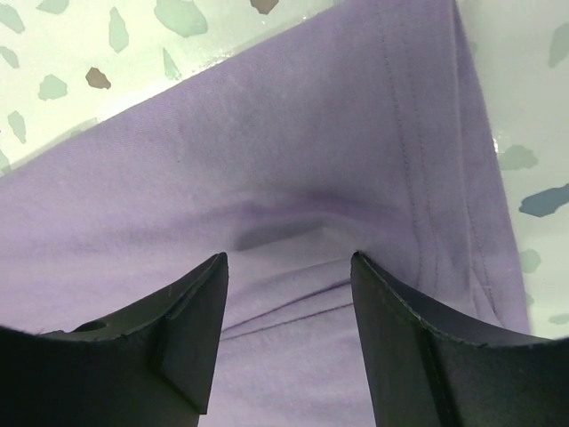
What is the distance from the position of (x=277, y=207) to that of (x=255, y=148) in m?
0.03

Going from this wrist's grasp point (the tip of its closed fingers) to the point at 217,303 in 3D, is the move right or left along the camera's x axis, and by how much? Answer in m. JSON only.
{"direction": "left", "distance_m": 0.026}

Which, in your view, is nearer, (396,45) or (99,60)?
(396,45)

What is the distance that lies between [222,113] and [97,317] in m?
0.17

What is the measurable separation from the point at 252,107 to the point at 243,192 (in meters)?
0.04

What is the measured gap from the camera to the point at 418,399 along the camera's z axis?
71 millimetres

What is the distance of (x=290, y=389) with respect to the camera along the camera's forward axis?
0.22 metres

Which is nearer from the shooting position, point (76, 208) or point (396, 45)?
point (396, 45)

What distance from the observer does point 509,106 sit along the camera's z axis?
11.8 cm

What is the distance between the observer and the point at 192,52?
0.13 m

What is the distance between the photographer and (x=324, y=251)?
0.16 m

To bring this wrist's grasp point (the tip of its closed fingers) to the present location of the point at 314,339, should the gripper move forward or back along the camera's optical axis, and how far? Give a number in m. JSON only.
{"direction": "forward", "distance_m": 0.041}

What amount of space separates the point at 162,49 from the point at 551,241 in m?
0.17

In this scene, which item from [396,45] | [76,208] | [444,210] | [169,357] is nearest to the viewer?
[169,357]

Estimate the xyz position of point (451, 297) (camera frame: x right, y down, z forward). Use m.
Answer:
(0.072, 0.035, 0.156)

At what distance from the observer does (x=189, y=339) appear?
0.307 feet

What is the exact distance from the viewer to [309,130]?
135mm

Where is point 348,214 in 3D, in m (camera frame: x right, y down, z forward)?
(0.025, -0.002, 0.150)

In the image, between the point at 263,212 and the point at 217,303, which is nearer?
the point at 217,303

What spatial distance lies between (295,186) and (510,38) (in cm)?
8.9

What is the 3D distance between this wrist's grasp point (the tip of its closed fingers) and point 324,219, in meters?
0.02

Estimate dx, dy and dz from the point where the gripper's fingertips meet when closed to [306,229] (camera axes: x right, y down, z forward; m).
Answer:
(0.008, -0.013, 0.009)

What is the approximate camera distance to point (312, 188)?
0.15 m

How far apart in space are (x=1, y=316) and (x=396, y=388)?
291 mm

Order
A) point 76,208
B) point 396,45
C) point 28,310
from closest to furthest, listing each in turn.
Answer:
point 396,45, point 76,208, point 28,310

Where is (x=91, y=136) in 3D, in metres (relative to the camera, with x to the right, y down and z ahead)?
(-0.093, -0.038, 0.161)

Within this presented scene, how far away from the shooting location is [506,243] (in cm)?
14.3
